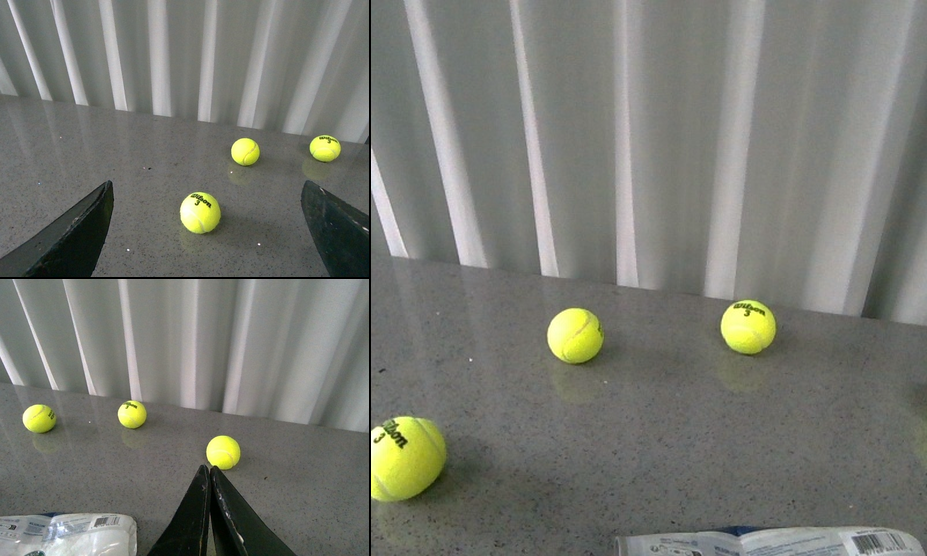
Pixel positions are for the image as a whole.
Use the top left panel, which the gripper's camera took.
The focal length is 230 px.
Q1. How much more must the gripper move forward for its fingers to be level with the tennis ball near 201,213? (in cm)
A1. 17.9

